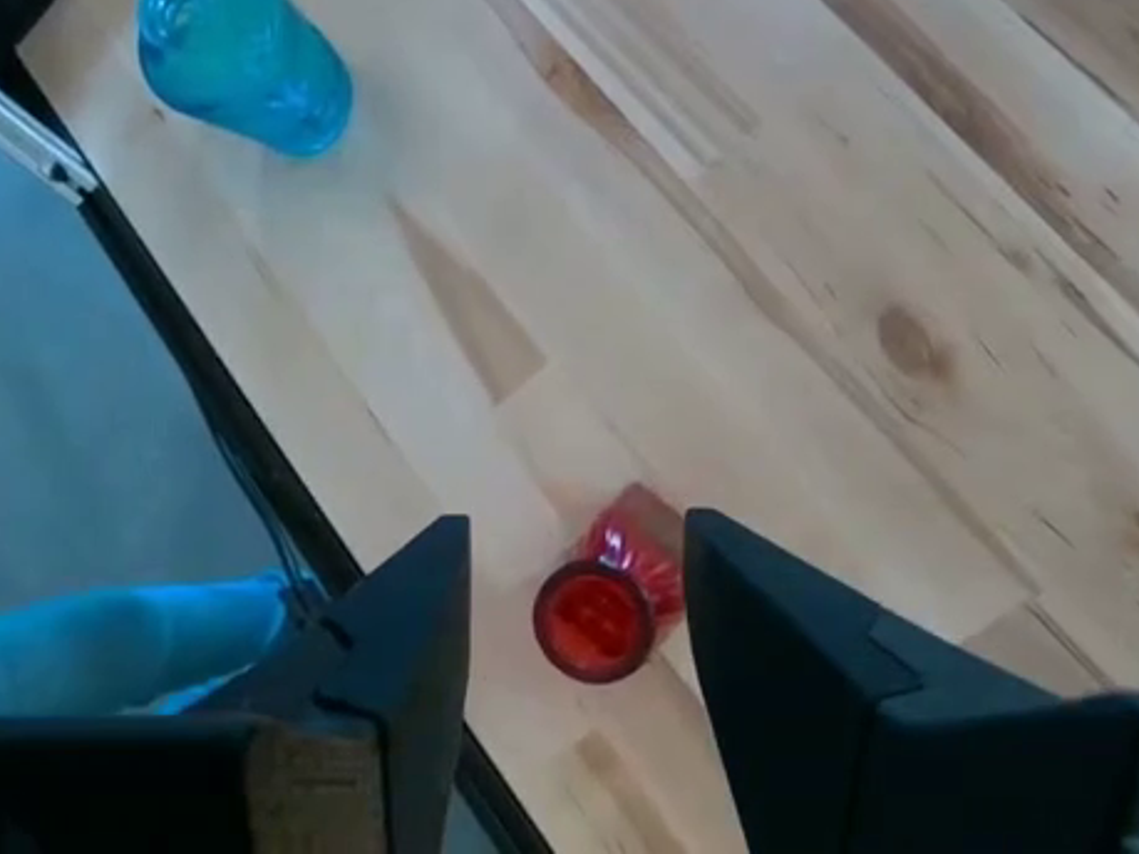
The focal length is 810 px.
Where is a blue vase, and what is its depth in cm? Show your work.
Position in the image: (241, 63)
Endpoints: (139, 5), (351, 89)
Apparent size = √((351 - 139)² + (89 - 5)²) = 228 px
Physical size ≈ 10.0 cm
Distance from the camera = focal length · physical size / apparent size = 810 · 10.0 / 228 = 35.5 cm
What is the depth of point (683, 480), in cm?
34.2
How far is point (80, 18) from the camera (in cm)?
45.6
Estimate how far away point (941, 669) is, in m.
0.064
